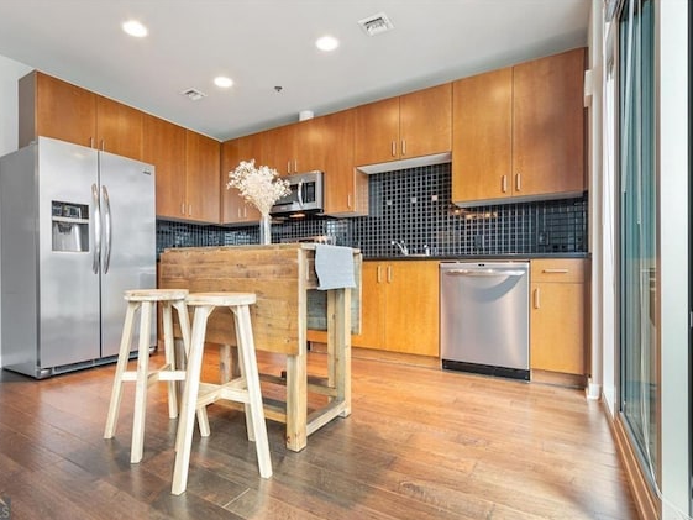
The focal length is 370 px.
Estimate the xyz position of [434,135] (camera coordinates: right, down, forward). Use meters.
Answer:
(0.73, -1.05, 3.20)

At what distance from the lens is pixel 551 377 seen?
2637mm

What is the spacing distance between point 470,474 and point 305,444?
68 cm

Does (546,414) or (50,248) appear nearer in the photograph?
(546,414)

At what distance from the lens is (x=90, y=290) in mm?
2872

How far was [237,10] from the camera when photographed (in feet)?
7.70

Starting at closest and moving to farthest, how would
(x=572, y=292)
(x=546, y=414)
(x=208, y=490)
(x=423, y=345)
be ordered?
1. (x=208, y=490)
2. (x=546, y=414)
3. (x=572, y=292)
4. (x=423, y=345)

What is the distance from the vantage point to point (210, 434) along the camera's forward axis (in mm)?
1755

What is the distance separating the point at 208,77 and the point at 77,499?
3097 millimetres

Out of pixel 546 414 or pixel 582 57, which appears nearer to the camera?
pixel 546 414

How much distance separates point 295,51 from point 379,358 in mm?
2595

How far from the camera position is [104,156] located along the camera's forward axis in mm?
2995

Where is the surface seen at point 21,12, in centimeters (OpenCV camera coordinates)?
(-210, -160, 231)

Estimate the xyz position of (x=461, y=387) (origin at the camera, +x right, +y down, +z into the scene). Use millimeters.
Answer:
(766, 854, 2548)

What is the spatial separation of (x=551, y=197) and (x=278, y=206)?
8.25 feet

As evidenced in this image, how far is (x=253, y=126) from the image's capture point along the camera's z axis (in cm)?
437

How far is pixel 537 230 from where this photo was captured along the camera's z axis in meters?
3.18

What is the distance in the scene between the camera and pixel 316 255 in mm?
1701

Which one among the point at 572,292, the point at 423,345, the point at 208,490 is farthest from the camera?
the point at 423,345

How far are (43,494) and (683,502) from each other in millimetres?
1963

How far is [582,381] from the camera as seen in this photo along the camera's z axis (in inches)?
101

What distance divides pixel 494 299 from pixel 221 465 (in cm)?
209

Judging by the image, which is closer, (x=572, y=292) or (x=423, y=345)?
(x=572, y=292)
